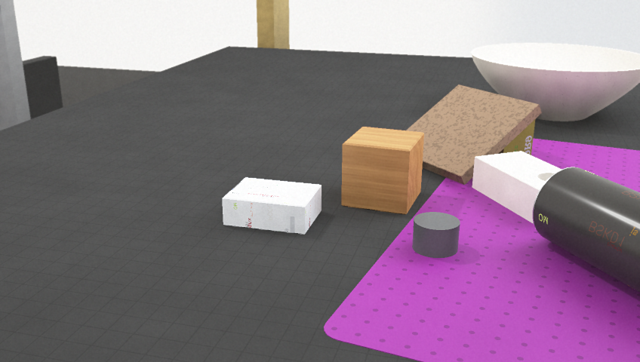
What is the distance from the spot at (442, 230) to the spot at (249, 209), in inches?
Approx. 5.4 inches
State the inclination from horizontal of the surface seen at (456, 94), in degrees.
Approx. 30°
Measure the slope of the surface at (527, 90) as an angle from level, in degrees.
Approx. 49°
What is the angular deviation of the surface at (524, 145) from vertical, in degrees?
Approx. 0°
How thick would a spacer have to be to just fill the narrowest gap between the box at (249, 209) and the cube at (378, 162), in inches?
Approx. 0.7 inches
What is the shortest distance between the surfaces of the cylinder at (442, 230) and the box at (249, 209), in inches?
Approx. 3.0 inches
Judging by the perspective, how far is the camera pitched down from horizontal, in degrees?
Approx. 20°
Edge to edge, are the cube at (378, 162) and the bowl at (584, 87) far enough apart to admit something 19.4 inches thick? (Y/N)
N
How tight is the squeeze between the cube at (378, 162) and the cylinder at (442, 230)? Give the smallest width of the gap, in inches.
Approx. 1.7 inches
